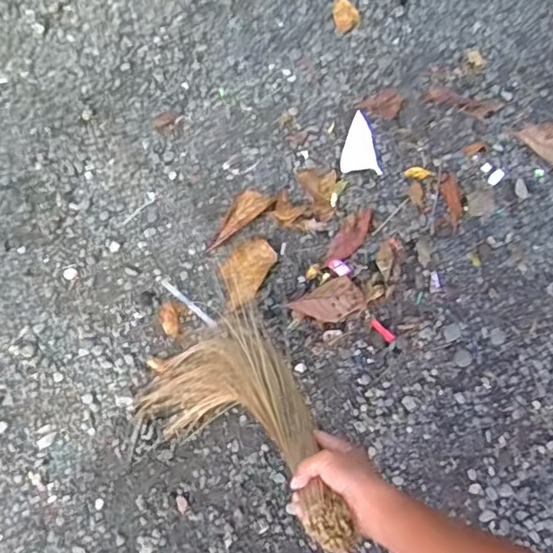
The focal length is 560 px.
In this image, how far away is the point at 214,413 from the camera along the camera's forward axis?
1249mm

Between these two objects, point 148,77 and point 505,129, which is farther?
point 148,77

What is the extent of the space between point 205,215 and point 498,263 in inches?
28.90

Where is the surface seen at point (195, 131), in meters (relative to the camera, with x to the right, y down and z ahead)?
(-0.210, -0.387, 1.531)

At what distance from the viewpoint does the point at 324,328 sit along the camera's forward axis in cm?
128.3

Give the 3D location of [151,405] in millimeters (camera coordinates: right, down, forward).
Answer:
(-264, 279, 1269)

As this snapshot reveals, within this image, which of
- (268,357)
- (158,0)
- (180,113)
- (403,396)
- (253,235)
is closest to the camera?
(268,357)

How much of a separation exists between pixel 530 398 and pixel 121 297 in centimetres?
96.8

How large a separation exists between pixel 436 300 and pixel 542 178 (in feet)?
1.528

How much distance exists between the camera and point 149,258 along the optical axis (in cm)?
139.8

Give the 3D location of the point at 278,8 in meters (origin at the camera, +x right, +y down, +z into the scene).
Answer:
(0.009, -0.801, 1.671)

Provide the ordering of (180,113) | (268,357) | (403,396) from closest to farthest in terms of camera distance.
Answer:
(268,357) → (403,396) → (180,113)

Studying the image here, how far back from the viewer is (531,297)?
1.267 metres

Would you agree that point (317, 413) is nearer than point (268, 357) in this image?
No

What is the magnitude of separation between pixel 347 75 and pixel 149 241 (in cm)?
70.7

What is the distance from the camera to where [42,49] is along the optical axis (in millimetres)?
1689

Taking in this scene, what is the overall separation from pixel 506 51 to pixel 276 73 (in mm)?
672

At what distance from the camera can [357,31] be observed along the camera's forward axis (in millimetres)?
1607

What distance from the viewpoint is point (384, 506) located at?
501mm

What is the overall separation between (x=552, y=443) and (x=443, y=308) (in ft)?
1.230

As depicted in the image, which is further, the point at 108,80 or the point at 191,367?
the point at 108,80

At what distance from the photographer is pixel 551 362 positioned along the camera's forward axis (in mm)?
1206

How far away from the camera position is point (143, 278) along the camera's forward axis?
54.52 inches
